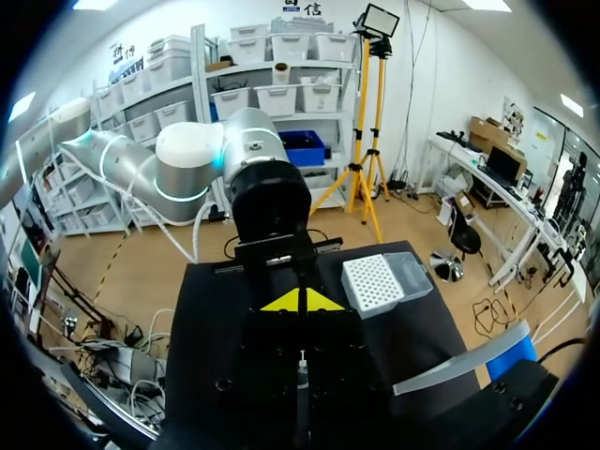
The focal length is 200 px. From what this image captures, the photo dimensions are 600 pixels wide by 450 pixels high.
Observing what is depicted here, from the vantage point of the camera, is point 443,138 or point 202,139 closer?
point 202,139

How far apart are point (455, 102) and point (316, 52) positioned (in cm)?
206.9

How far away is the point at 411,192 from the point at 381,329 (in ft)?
7.47

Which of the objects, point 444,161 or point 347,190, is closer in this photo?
point 347,190

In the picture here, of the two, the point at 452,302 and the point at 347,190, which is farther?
the point at 347,190

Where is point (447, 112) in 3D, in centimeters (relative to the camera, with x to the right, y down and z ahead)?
(190.1, -140.0, 181.8)

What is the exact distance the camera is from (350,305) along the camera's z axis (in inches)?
16.54

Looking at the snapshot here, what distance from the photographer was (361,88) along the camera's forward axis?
1.13 metres

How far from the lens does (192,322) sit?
37.0 centimetres

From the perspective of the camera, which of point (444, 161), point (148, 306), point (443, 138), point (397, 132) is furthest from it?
point (444, 161)

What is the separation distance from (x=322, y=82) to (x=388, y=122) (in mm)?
1181

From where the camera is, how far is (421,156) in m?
2.21

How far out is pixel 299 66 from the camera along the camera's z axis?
107.8cm

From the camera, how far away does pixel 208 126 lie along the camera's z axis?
25.7 cm

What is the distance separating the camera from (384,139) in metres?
2.01

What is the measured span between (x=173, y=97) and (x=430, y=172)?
3229 millimetres

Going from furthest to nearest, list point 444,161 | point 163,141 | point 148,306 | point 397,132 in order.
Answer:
1. point 444,161
2. point 397,132
3. point 148,306
4. point 163,141

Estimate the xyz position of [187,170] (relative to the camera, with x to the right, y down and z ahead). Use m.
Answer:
(-0.158, -0.066, 0.229)

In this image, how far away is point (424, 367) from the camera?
0.27 meters

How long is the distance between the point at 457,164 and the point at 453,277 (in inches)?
71.36

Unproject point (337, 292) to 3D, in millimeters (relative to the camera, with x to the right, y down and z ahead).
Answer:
(82, 178, 449)

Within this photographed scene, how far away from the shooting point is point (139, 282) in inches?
48.65

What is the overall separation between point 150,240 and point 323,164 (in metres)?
1.92
